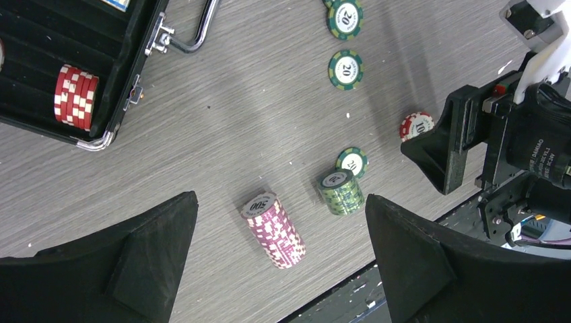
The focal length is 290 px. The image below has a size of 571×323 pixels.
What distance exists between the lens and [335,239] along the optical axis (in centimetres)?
34.6

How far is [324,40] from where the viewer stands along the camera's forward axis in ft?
0.94

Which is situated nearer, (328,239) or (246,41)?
(246,41)

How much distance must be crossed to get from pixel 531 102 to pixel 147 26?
28.2 cm

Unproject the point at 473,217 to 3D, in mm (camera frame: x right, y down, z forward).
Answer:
(273, 80, 419)

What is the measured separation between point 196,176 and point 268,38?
5.71 inches

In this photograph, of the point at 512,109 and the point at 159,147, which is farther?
the point at 159,147

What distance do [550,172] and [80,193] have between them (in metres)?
0.37

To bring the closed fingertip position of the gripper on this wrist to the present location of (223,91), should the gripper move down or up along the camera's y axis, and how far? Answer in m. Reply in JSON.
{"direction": "up", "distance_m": 0.083}

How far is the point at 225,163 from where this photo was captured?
0.28 metres

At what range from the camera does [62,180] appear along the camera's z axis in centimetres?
23.9

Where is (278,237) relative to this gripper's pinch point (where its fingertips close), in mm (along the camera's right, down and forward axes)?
(-4, 53, 124)

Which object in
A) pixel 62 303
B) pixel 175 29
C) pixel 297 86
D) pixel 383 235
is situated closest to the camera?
pixel 62 303

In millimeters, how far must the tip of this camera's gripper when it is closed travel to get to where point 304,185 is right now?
168

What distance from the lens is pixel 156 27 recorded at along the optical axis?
0.678ft

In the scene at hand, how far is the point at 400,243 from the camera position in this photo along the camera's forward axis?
104 mm

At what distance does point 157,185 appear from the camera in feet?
0.87

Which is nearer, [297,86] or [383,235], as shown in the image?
[383,235]

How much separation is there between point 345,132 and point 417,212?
0.524 ft

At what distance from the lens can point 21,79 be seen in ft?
0.68

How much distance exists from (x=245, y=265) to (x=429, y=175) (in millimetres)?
212

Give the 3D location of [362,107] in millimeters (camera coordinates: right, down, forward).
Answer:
(84, -60, 317)

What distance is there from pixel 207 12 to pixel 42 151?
6.86 inches

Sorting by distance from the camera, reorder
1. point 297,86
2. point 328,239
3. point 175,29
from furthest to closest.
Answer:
point 328,239
point 297,86
point 175,29

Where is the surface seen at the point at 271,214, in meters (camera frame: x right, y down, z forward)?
(-0.013, 0.048, 0.266)

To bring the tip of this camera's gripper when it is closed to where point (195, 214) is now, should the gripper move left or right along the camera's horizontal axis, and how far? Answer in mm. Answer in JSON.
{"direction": "left", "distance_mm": 43}

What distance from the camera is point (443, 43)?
1.094ft
